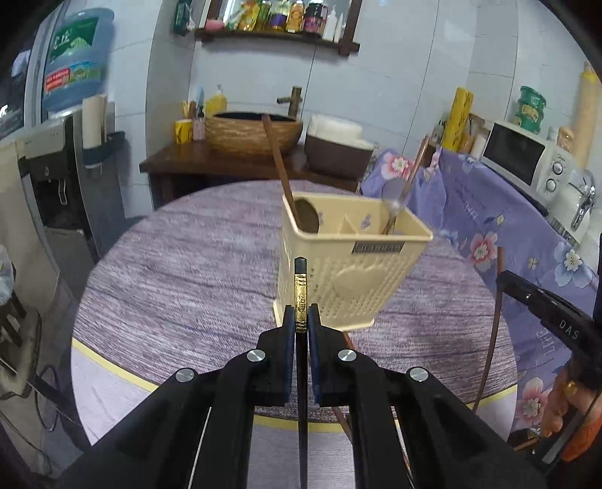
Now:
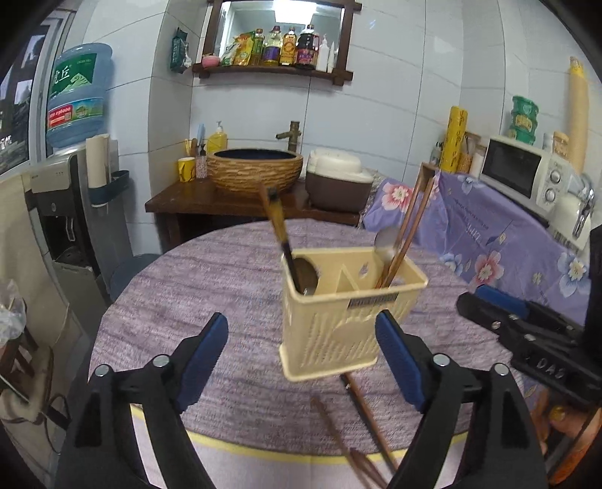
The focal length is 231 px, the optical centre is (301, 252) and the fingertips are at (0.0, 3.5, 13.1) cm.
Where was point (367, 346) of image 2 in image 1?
[365, 304]
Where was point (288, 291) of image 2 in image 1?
[289, 229]
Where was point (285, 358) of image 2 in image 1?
[280, 312]
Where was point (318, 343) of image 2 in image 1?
[317, 293]
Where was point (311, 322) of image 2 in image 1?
[312, 264]
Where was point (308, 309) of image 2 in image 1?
[310, 247]
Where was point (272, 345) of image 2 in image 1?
[266, 300]
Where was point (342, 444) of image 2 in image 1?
[338, 410]
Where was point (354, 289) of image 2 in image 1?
[360, 234]
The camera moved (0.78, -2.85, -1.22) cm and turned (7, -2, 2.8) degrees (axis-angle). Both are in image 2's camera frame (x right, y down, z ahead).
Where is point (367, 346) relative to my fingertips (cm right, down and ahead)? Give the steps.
Same point in image 1: (365, 304)
Lens distortion: too large to triangulate
Depth by eye ~ 25.4 cm
Right of the camera ~ 7.9 cm
Down from the camera ~ 11.3 cm
From the fingertips = (right, down, depth) - fingertips = (7.9, 11.3, 25.4) - (0.0, 3.5, 13.1) = (7.9, 7.8, 12.3) cm
If I closed now, would that point be between the fingertips? no
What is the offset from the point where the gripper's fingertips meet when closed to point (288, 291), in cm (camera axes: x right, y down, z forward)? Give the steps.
Same point in image 1: (289, 229)
Lens distortion: small
Without the rotation = (289, 229) rotated by (-7, 2, -2.8) degrees = (297, 258)
Parallax in y = 258 - 291 = -33 px
Pixels from centre = 258 - 252 = 6 px
Depth = (focal length * move down - pixels from centre * move ahead) / parallax = (231 * (-2.85) - 6 * (-1.22)) / (-33) = (-658.35 - (-7.32)) / (-33) = -651.03 / (-33) = 19.7 cm
Right of the camera = (x - centre x) * depth / focal length = (288 - 301) * 19.7 / 231 = -1.1 cm
Down from the camera = (y - centre y) * depth / focal length = (291 - 252) * 19.7 / 231 = 3.3 cm
From the fingertips = (right, down, depth) - fingertips = (-1.1, 3.3, 19.7) - (0.0, 3.5, 13.1) = (-1.1, -0.2, 6.6) cm
If I closed now, would that point be between the fingertips? no
